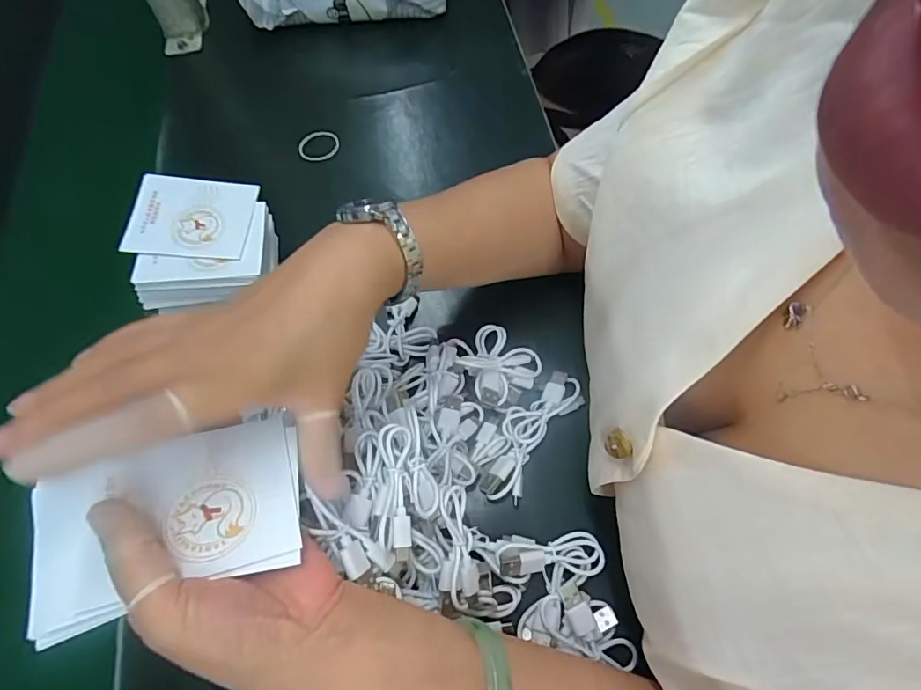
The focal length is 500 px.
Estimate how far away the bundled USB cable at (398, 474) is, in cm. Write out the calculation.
Edge pixels: (410, 406), (403, 561)
Actual size ≈ 8.9 cm
Size in the image = √((410 - 403)² + (561 - 406)²) = 155 px
Depth = focal length × actual size / size in the image = 500 × 8.9 / 155 = 28.7 cm
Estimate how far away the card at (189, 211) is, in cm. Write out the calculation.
Edge pixels: (131, 212), (250, 225)
Actual size ≈ 9.5 cm
Size in the image = √((250 - 131)² + (225 - 212)²) = 120 px
Depth = focal length × actual size / size in the image = 500 × 9.5 / 120 = 39.6 cm
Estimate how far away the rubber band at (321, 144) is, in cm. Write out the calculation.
Edge pixels: (297, 146), (340, 146)
Actual size ≈ 4.3 cm
Size in the image = 340 - 297 = 43 px
Depth = focal length × actual size / size in the image = 500 × 4.3 / 43 = 50.0 cm
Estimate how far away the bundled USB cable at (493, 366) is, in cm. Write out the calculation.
Edge pixels: (474, 338), (534, 385)
Actual size ≈ 5.6 cm
Size in the image = √((534 - 474)² + (385 - 338)²) = 76 px
Depth = focal length × actual size / size in the image = 500 × 5.6 / 76 = 36.8 cm
